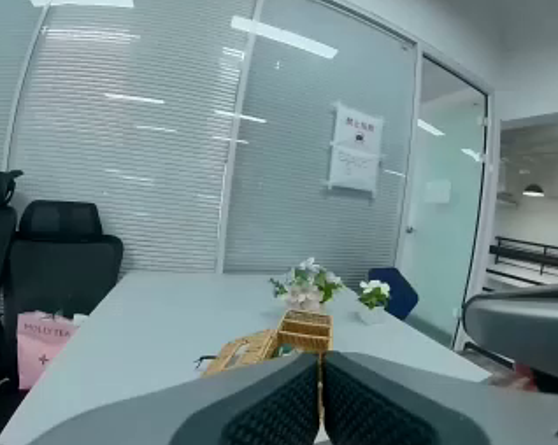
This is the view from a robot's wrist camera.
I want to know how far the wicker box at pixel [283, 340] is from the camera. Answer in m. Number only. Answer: 0.58
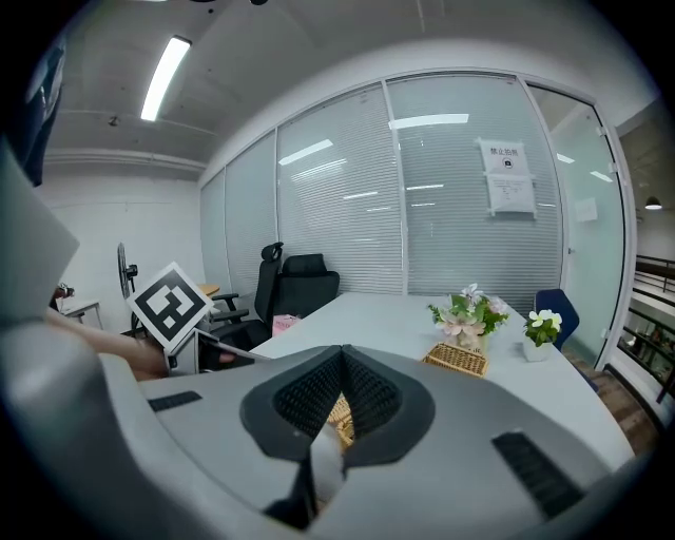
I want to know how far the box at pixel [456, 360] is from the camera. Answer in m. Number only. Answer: 0.29
